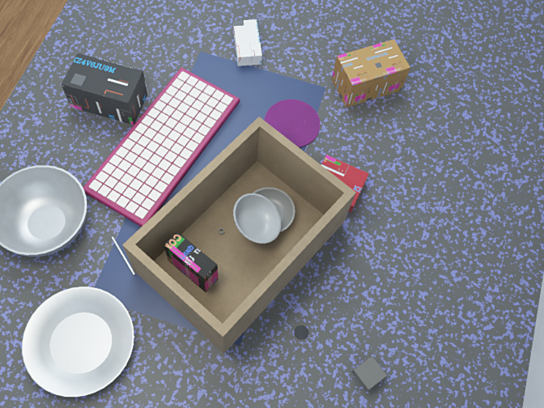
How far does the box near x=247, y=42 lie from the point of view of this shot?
119.4 centimetres.
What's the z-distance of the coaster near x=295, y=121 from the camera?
115.7 centimetres.
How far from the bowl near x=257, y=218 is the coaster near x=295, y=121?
21.8 centimetres.
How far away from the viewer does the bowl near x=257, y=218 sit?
104.5 centimetres.
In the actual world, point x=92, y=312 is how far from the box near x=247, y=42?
57.0 centimetres.
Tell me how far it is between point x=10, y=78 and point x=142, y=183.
130.4 centimetres.
